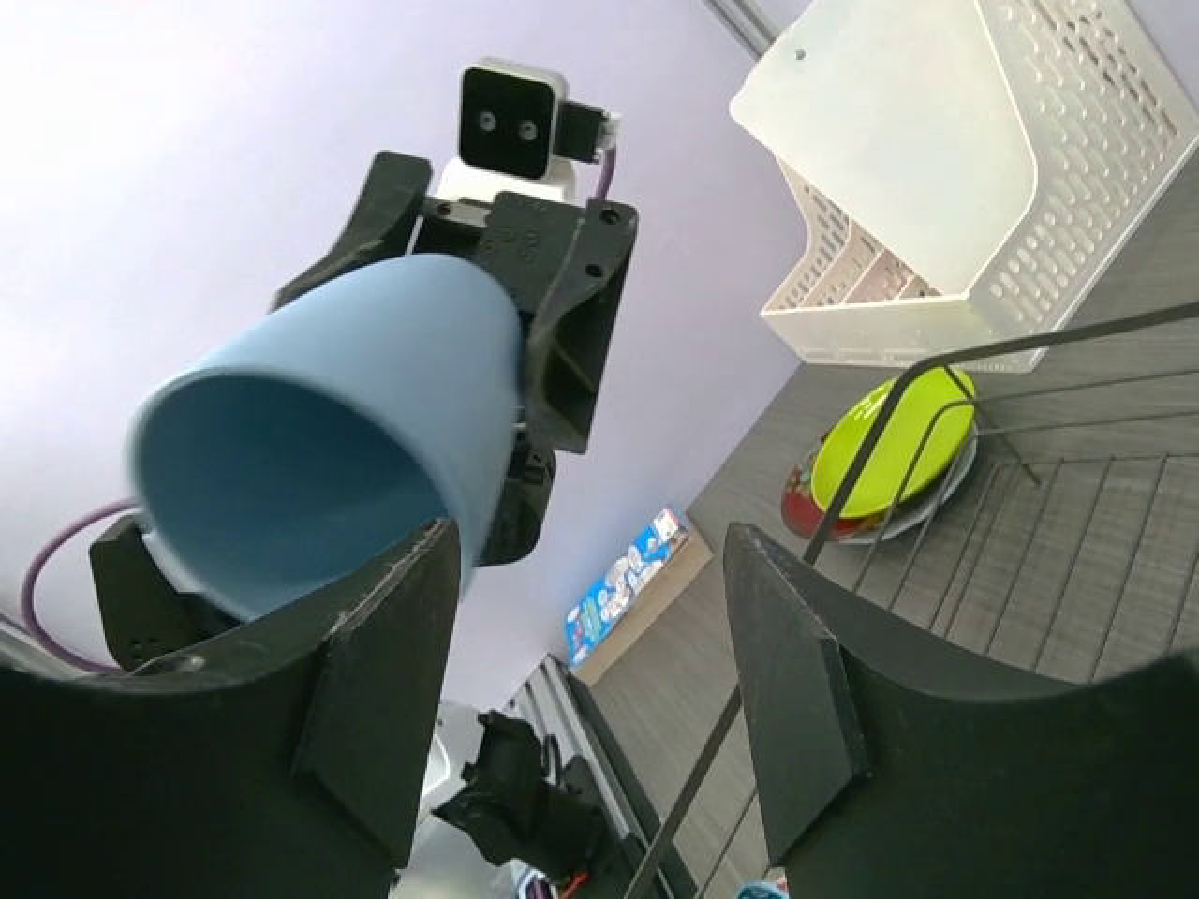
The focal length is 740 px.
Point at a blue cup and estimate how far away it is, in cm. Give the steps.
Pixel: (259, 482)
Edges: (130, 467), (517, 409)
Size in the image = √((517 − 130)² + (467 − 409)²) = 391 px
Physical size ≈ 9.2 cm
Depth = focal length × physical size / size in the image = 740 × 9.2 / 391 = 17.4 cm
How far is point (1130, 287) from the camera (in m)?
0.547
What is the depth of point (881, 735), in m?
0.066
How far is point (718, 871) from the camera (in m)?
0.496
